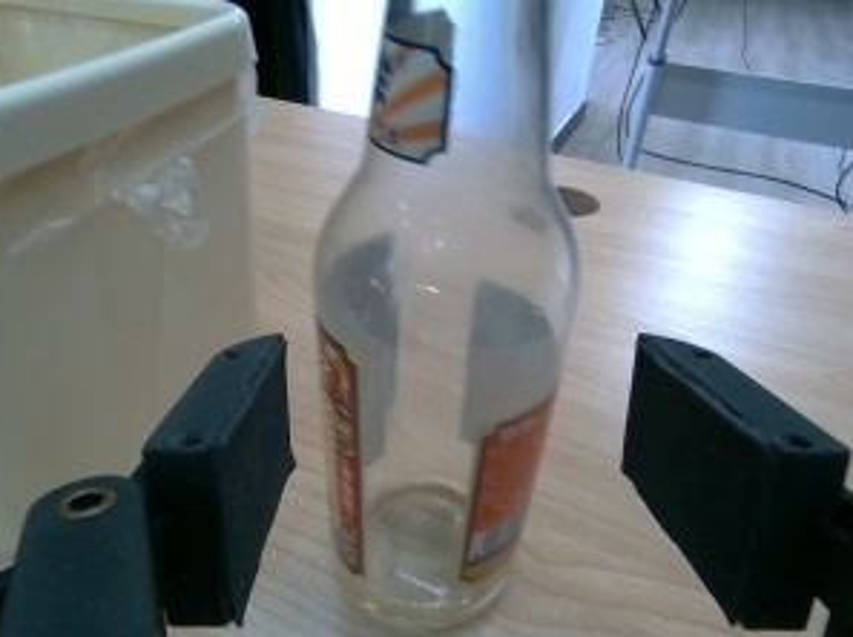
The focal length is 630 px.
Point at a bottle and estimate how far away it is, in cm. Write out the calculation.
Location: (443, 331)
Opposite edges: (317, 315), (572, 315)
Apparent size = 572 - 317 = 255 px
Real size ≈ 5.6 cm
Distance from the camera = focal length * real size / apparent size = 630 * 5.6 / 255 = 13.8 cm
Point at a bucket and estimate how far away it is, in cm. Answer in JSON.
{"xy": [12, 314], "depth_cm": 16.6}
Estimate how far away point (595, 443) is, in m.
0.26
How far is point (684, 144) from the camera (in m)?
2.17
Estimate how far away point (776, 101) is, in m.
1.55
